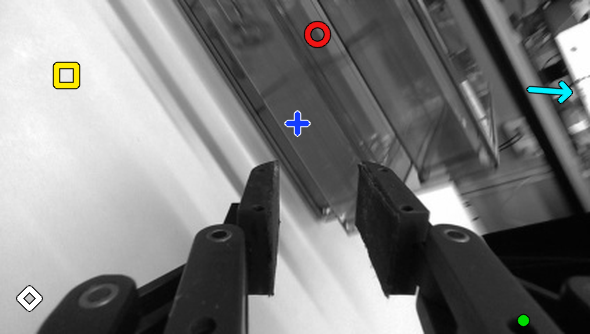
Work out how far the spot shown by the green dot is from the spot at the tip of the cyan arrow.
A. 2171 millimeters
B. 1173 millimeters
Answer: A. 2171 millimeters
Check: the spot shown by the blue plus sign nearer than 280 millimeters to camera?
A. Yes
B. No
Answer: A. Yes
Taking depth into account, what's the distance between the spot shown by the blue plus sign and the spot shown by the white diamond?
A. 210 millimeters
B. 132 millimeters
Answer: B. 132 millimeters
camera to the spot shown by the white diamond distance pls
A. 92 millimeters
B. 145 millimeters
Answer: A. 92 millimeters
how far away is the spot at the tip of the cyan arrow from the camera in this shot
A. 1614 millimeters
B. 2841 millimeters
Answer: A. 1614 millimeters
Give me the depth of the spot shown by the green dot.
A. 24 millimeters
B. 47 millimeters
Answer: B. 47 millimeters
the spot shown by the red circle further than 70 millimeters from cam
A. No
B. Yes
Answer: B. Yes
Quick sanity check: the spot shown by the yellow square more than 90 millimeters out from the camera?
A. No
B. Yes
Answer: B. Yes
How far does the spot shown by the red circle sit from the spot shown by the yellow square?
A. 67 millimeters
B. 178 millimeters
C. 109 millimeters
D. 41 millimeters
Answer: C. 109 millimeters
